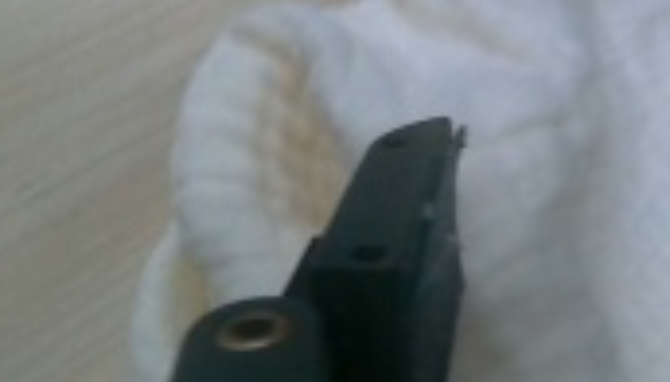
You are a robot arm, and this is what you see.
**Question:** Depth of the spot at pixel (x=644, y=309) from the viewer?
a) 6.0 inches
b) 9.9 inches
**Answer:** a

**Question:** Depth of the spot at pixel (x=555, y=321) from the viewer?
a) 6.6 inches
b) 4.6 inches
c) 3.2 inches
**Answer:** b

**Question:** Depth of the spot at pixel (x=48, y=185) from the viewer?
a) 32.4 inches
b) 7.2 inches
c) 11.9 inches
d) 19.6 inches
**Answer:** b

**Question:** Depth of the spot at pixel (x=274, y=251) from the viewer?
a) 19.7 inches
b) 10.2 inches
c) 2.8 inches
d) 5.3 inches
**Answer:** d

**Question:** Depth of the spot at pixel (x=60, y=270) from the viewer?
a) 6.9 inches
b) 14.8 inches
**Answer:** a

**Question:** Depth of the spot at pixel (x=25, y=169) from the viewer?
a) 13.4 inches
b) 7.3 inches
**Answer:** b

